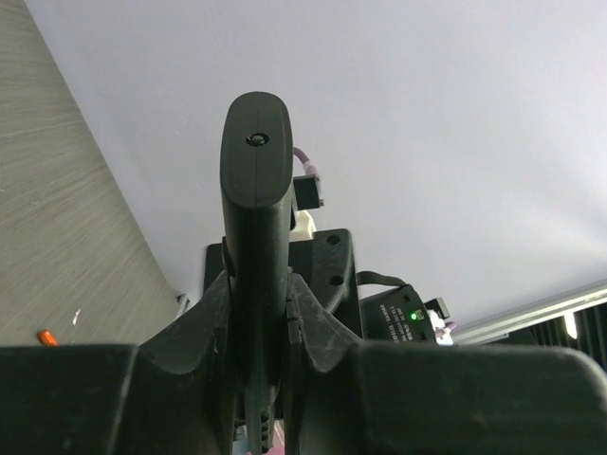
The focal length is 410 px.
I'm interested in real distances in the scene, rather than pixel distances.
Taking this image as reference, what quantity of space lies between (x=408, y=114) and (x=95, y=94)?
0.55 meters

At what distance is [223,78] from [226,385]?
68.3 centimetres

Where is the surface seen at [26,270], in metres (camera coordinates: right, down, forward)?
(-0.299, 0.047, 0.413)

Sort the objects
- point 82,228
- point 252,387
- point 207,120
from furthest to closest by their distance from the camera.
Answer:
point 207,120
point 82,228
point 252,387

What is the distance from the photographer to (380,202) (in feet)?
2.60

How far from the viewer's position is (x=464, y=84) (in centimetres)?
74.1

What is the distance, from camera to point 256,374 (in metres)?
0.11

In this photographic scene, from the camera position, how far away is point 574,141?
79.1 centimetres

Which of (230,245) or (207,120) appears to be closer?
(230,245)

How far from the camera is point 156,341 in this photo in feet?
0.26

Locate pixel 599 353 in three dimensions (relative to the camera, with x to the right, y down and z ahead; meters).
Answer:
(2.305, 0.983, 3.403)

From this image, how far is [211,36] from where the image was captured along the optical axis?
0.67m

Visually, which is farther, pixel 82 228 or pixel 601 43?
pixel 601 43

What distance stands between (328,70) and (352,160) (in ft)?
0.54

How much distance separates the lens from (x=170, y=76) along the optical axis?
0.68m

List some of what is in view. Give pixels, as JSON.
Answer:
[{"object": "orange-red battery", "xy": [46, 336]}]

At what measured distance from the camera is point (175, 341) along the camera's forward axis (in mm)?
78

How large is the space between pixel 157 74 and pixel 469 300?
0.75m
